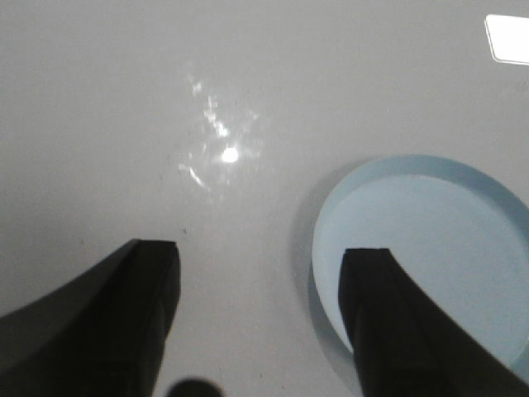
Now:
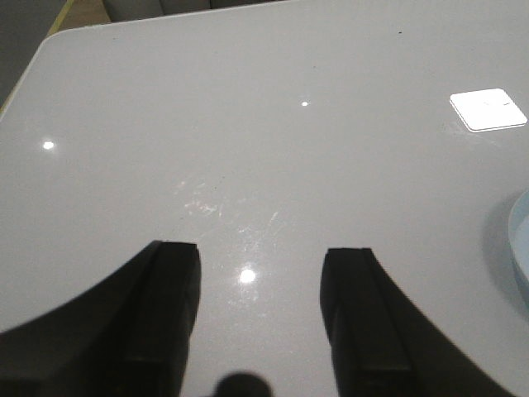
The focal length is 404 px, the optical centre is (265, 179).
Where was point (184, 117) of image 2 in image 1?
out of view
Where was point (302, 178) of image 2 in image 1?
[345, 112]
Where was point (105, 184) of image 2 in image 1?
[103, 56]
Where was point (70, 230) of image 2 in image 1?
[54, 109]
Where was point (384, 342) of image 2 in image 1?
on the gripper
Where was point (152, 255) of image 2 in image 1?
on the gripper
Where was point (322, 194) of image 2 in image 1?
[365, 140]
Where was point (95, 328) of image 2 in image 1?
on the gripper
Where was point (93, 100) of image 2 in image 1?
out of view
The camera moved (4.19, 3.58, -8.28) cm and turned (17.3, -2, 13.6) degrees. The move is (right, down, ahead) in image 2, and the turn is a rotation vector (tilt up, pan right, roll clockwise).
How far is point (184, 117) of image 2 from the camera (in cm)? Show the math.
Match in image 1: out of view, so can't triangulate
Depth by eye: about 56.7 cm
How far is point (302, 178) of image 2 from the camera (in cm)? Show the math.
Match in image 1: (345, 112)
Lens distortion: small
With the camera's turn undone = (345, 112) rotated by (-17.3, 2, -13.6) degrees = (355, 215)
Parallax in x = 355 - 302 = 53 px
Pixels from centre = 355 - 265 = 90 px
Depth = (focal length * move right - pixels from centre * move ahead) / parallax = (404 * 4.19 - 90 * (-8.28)) / 53 = (1692.76 - (-745.2)) / 53 = 2437.96 / 53 = 46.0 cm
